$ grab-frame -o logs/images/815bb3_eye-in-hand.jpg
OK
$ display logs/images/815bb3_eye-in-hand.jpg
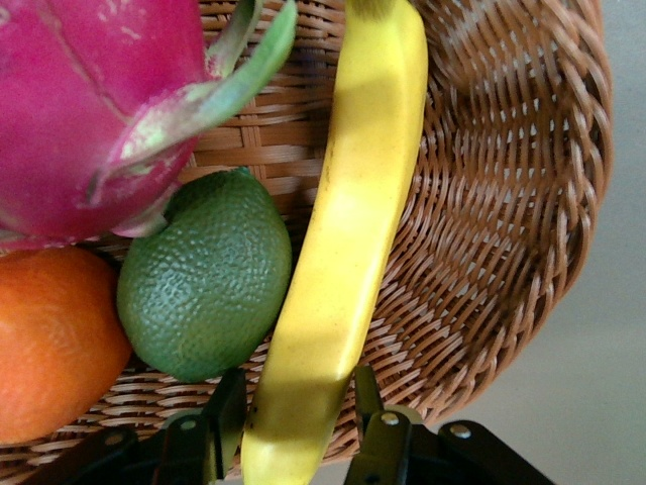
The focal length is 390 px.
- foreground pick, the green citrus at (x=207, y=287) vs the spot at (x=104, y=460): the spot at (x=104, y=460)
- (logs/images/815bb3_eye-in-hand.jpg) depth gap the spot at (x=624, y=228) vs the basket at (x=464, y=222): 0.041 m
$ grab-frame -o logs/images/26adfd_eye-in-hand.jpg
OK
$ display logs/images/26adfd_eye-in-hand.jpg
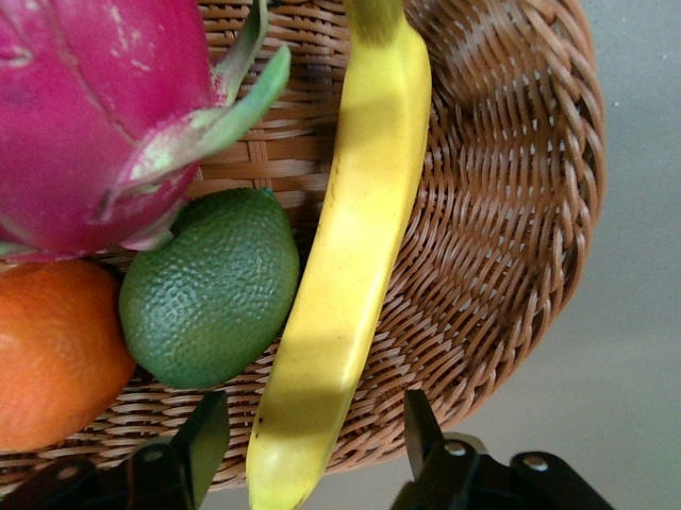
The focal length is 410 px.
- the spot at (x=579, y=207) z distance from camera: 0.147 m
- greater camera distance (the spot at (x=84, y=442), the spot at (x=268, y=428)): the spot at (x=84, y=442)
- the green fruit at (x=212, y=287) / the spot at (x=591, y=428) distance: 0.270 m
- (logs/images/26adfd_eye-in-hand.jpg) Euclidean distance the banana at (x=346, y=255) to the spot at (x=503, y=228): 0.069 m
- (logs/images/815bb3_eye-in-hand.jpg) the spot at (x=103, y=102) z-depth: 0.082 m
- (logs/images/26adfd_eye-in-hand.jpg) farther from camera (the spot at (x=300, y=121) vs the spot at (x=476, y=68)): the spot at (x=300, y=121)
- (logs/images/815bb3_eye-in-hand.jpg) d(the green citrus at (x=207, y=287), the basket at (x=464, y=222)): 0.117 m
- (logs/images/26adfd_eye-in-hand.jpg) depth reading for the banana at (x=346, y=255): 0.159 m
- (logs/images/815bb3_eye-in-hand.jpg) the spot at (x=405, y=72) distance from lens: 0.122 m
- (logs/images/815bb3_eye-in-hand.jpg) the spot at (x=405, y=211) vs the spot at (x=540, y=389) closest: the spot at (x=405, y=211)
